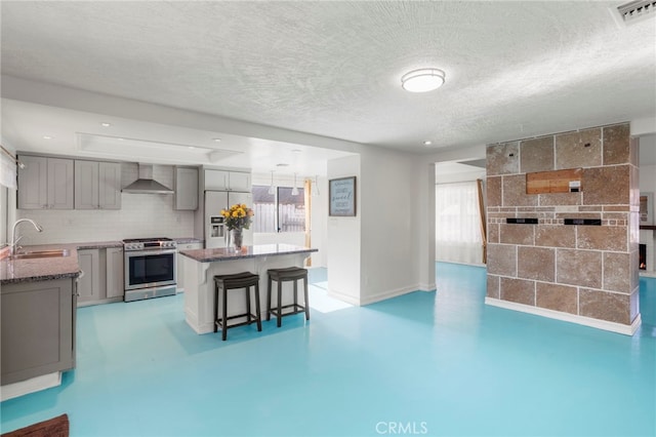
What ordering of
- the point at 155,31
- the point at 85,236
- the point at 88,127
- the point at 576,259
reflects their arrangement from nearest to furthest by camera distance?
the point at 155,31 → the point at 88,127 → the point at 576,259 → the point at 85,236

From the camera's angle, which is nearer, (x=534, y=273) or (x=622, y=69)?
(x=622, y=69)

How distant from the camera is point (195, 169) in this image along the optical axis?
635 centimetres

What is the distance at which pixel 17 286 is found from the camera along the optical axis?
8.50 feet

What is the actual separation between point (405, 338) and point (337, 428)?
1.77 metres

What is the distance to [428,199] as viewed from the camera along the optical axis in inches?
239

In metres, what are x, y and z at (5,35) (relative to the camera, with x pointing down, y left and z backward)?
(-1.15, 2.02, -2.02)

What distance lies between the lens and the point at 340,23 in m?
1.88

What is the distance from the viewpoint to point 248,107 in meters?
3.31

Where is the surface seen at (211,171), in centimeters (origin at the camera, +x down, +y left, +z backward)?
(-90, 224, -620)

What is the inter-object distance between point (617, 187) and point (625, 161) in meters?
0.31

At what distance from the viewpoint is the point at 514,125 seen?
4.06 m

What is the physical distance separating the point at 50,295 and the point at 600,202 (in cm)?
603

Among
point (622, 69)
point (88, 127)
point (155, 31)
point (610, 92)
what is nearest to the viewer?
point (155, 31)

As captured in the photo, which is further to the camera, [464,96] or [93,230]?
[93,230]

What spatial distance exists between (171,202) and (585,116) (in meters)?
6.60

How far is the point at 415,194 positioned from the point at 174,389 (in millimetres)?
4866

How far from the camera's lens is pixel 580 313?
425cm

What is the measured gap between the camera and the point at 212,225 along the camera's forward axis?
617 cm

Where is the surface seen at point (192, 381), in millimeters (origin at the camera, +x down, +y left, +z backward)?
(1421, 1188, -2818)

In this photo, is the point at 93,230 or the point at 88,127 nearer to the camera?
the point at 88,127

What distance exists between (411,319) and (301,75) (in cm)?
341

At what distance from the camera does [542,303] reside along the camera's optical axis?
181 inches
